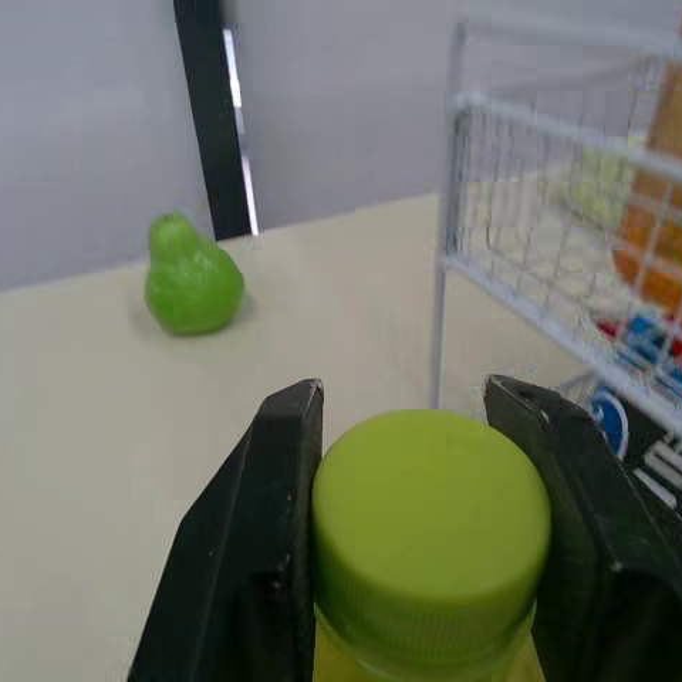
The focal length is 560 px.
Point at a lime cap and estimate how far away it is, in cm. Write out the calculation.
Pixel: (431, 526)
Edge pixels: (316, 545), (549, 545)
Size in the image = 549 - 316 = 233 px
Real size: about 2.8 cm
Distance = focal length * real size / size in the image = 560 * 2.8 / 233 = 6.7 cm
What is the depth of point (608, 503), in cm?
6.1
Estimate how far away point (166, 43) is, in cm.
56.9
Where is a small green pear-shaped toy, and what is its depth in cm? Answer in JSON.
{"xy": [192, 277], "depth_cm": 39.6}
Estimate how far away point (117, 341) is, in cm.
40.5
